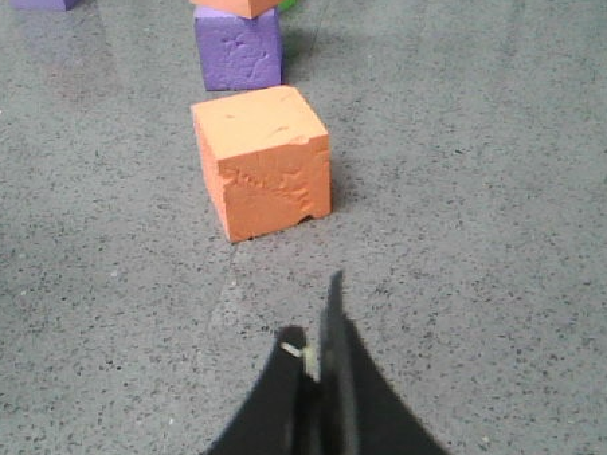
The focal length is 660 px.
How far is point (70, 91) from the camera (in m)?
0.519
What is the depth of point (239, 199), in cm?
35.8
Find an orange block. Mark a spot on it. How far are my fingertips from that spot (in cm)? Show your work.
Where the fingertips would meet: pixel (322, 375), depth ≈ 11.7 cm
Orange block: pixel (261, 138), depth ≈ 35.0 cm
Forward = object depth − fingertip depth = 35.0 − 11.7 = 23.3 cm
Right of the fingertips ≈ -2.7 cm
Down from the fingertips ≈ -6.1 cm
Straight-line distance = √(forward² + right² + down²) = √(23.3² + (-2.7)² + (-6.1)²) = 24.2 cm
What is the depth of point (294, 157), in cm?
35.5
